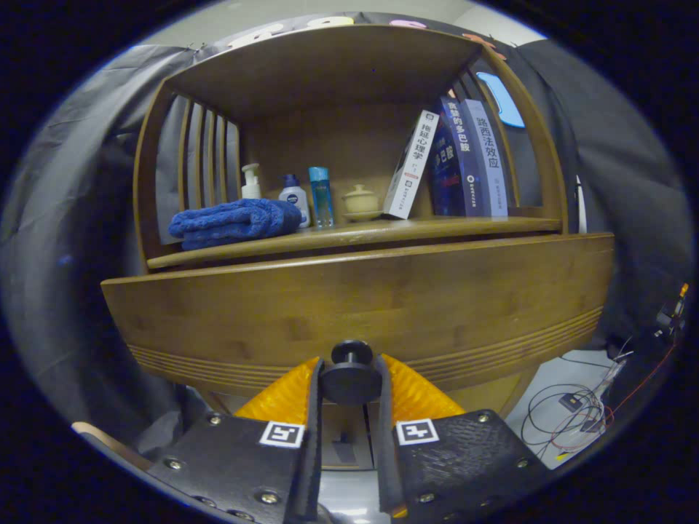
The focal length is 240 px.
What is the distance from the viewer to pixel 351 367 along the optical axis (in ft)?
0.39

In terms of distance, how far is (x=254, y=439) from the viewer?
2.07 inches

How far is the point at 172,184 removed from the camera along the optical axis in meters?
0.52

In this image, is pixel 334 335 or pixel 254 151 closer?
pixel 334 335

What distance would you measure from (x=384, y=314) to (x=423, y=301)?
0.093 feet

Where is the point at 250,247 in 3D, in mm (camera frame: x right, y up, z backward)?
(-99, 17, -225)

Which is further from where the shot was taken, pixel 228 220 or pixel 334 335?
pixel 228 220

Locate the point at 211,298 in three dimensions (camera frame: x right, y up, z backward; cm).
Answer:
(-10.8, -3.2, -16.1)

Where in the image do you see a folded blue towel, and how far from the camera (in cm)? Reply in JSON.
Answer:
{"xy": [234, 222], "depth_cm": 27.5}

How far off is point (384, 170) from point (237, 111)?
41.7cm

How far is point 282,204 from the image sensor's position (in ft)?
1.08

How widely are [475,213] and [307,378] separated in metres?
0.37

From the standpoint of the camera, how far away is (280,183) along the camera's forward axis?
55.1cm

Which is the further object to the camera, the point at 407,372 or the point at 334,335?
the point at 334,335

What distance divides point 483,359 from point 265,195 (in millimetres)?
589

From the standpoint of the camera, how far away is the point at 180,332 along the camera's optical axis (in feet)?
0.58

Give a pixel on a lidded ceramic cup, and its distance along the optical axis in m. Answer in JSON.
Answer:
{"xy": [360, 200], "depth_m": 0.445}

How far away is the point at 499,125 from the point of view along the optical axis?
26.5cm

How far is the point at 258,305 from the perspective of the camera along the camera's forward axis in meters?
0.16
